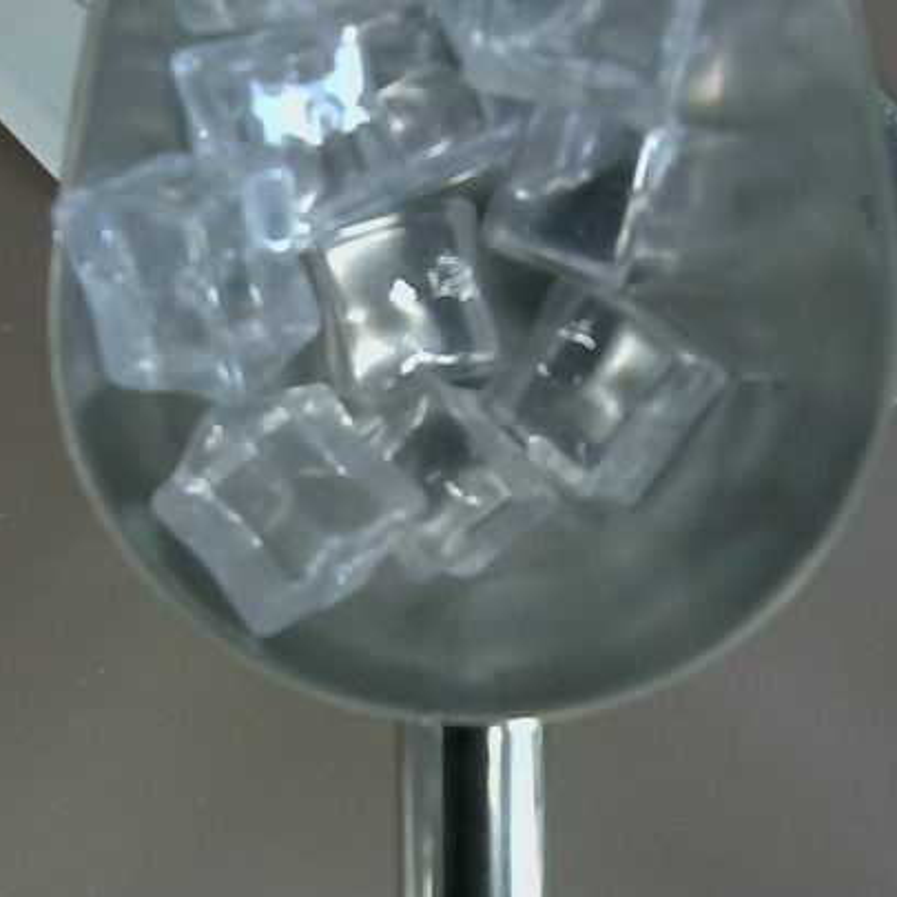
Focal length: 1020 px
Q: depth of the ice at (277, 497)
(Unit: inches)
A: 6.1 in
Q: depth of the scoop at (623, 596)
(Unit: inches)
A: 7.5 in
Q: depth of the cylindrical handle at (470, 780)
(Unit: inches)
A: 4.8 in
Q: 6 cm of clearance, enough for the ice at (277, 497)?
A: yes
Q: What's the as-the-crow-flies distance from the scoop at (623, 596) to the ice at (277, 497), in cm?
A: 7.3 cm
